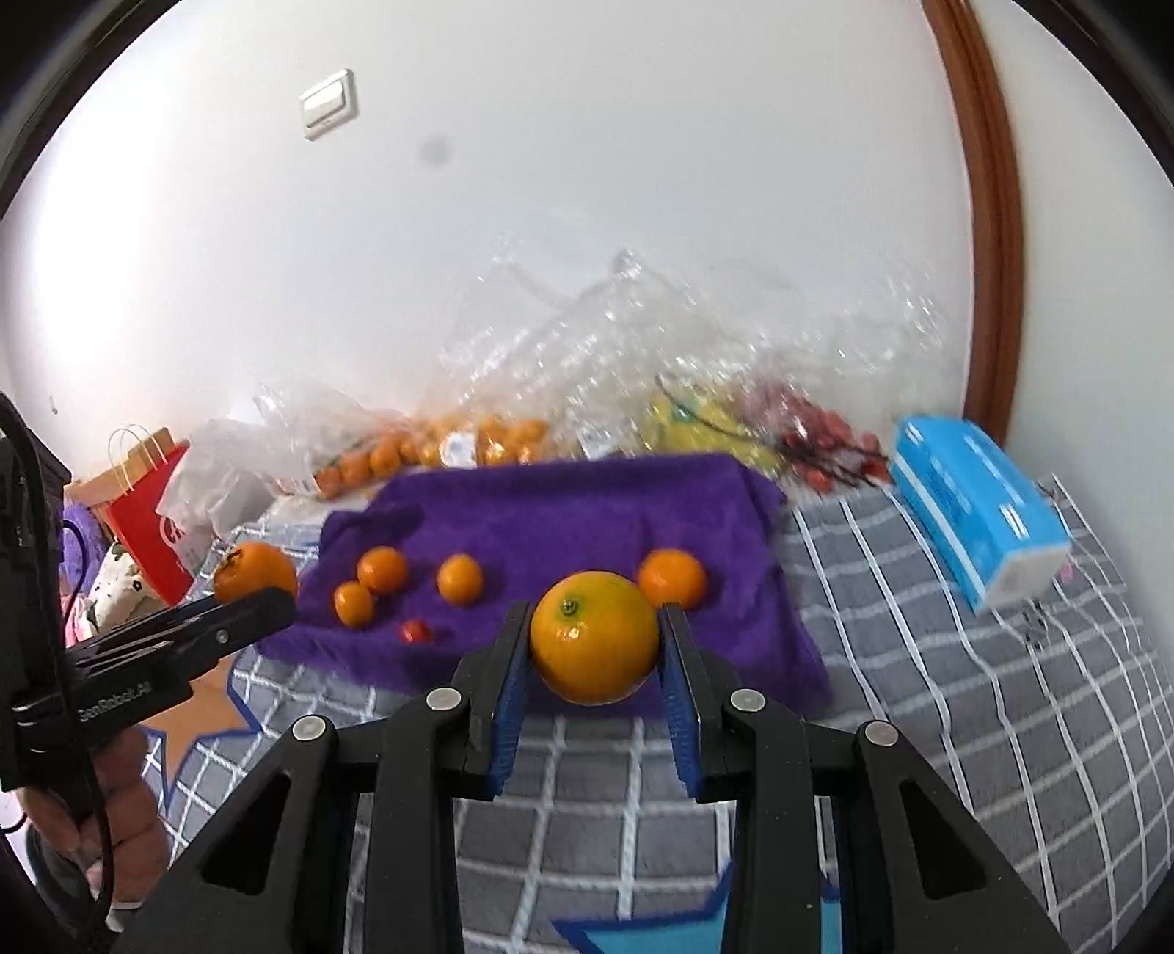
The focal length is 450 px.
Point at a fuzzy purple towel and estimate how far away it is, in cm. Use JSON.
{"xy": [573, 521], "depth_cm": 37.2}
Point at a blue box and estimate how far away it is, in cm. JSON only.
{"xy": [976, 505], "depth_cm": 21.1}
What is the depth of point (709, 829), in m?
0.16
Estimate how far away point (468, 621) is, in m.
0.29
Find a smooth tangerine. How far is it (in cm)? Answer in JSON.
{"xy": [594, 637], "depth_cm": 9.5}
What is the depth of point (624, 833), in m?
0.17
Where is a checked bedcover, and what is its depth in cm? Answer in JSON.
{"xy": [954, 690], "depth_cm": 17.0}
